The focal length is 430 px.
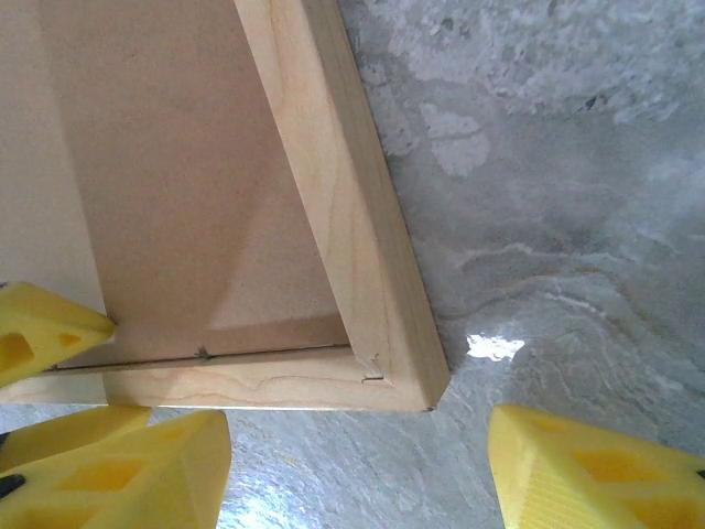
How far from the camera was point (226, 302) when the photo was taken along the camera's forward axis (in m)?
0.128

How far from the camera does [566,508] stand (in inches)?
2.43

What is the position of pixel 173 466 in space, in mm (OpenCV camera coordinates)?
(-29, 32, 68)

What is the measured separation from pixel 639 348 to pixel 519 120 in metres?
0.050

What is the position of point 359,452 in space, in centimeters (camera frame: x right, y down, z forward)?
(0.2, 5.7, 13.1)

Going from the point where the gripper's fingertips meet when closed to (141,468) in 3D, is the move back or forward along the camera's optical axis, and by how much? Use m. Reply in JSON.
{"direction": "back", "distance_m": 0.023}

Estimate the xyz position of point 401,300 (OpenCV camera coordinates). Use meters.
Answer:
(0.010, 0.008, 0.094)

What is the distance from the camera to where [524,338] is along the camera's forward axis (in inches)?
3.69

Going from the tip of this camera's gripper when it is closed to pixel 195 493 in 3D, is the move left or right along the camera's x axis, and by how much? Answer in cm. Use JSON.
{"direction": "left", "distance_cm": 2.9}

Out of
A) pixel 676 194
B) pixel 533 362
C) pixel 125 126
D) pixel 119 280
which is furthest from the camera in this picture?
pixel 119 280

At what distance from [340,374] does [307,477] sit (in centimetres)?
6.3

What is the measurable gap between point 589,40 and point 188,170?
0.100 meters

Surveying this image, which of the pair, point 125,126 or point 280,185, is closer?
point 280,185

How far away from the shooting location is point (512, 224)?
0.088m

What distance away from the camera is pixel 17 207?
0.174 meters

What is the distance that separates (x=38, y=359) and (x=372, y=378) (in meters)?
0.109

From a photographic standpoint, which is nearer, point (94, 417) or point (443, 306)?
point (443, 306)

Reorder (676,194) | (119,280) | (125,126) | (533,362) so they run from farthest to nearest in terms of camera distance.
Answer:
(119,280)
(125,126)
(533,362)
(676,194)

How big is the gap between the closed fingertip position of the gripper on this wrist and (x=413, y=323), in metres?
0.026

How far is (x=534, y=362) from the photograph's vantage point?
9.4cm

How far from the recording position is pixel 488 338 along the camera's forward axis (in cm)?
9.8

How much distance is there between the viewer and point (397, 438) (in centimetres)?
12.1

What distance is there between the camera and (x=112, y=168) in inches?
5.41

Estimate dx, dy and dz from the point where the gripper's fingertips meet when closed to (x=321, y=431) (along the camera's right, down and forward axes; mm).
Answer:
(-12, 17, 43)

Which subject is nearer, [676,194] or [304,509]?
[676,194]

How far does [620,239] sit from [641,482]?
1.60 inches

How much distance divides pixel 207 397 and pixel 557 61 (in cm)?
13.0
